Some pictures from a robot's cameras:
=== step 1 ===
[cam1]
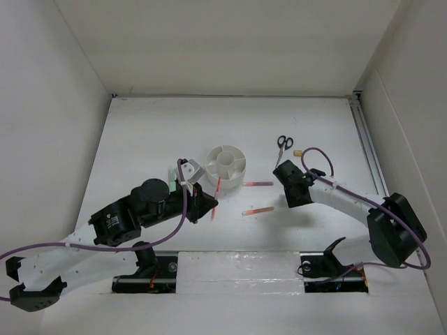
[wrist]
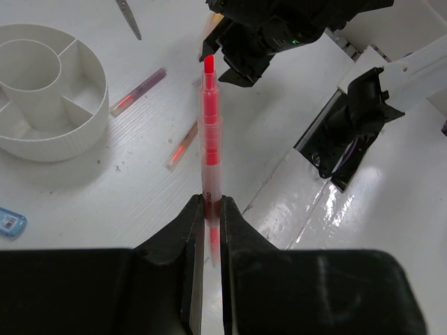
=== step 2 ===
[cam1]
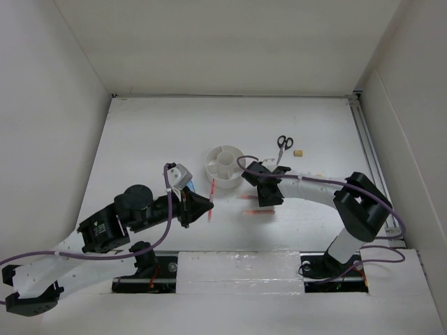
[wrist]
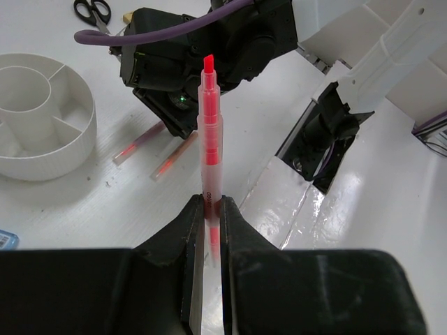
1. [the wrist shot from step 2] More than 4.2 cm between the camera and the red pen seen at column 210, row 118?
yes
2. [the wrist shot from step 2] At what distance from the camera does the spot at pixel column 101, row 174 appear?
about 40.4 cm
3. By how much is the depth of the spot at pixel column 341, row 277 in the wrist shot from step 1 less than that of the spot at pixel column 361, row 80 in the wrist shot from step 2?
37.3 cm
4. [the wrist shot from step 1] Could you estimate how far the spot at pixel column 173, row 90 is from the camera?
about 45.3 cm
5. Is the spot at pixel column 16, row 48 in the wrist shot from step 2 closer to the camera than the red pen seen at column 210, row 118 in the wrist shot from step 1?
no
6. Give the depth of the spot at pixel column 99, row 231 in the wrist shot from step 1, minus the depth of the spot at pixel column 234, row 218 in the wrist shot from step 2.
25.0 cm
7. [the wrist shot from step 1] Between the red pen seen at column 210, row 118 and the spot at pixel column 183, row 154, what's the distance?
about 32.8 cm
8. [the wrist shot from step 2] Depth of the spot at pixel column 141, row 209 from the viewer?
about 40.4 cm
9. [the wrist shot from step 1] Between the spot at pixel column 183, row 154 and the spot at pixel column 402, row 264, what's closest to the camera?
the spot at pixel column 183, row 154
